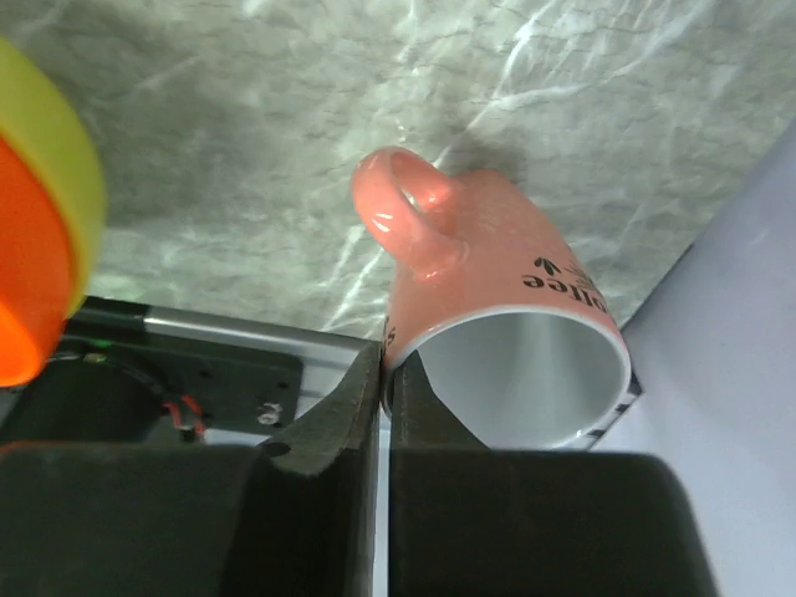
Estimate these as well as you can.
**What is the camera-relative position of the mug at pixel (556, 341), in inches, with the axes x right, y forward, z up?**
(1.9, 6.4, -0.6)

